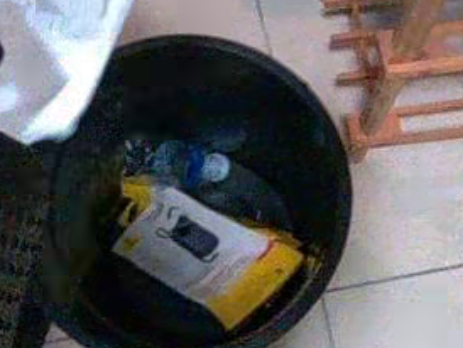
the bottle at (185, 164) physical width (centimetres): 4.0
